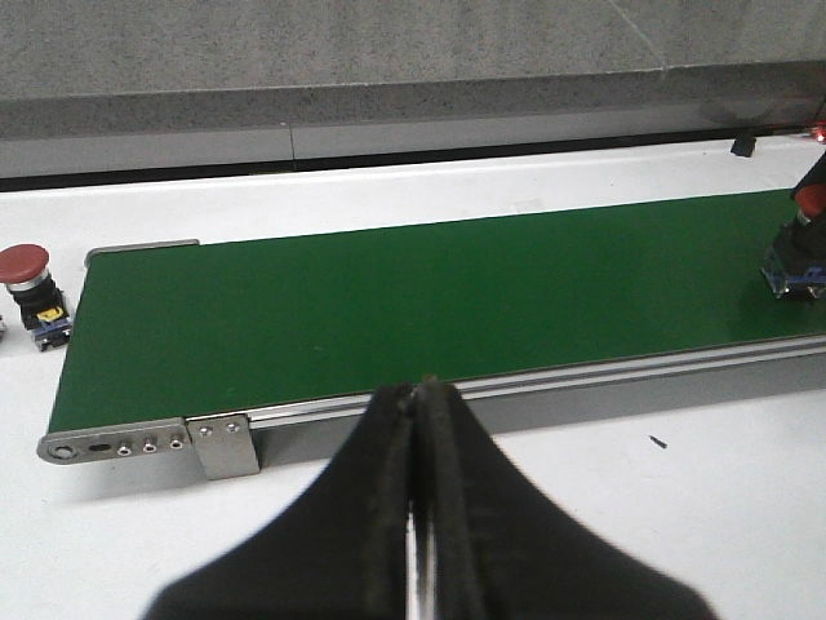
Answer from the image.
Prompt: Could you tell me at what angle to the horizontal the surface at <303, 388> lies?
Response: 2°

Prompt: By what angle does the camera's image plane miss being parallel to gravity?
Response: 49°

